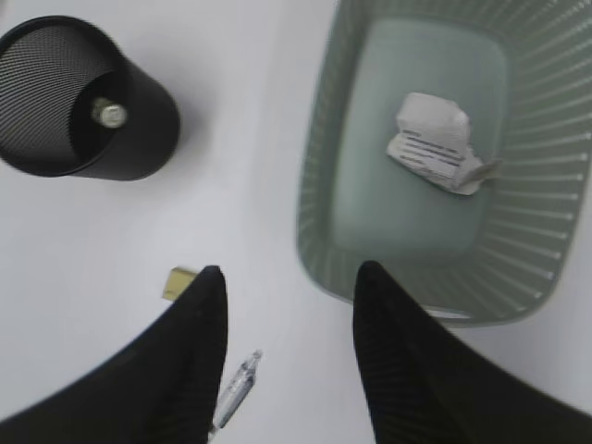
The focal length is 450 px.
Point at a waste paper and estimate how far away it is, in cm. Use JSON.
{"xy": [435, 142], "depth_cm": 30.3}
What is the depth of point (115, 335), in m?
0.335
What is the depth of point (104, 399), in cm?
6.5
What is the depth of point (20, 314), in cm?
33.5
